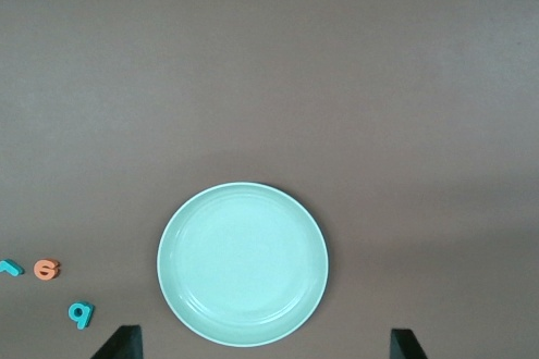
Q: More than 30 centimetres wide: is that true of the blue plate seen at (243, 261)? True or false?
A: false
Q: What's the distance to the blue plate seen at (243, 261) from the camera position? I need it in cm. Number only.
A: 50.8
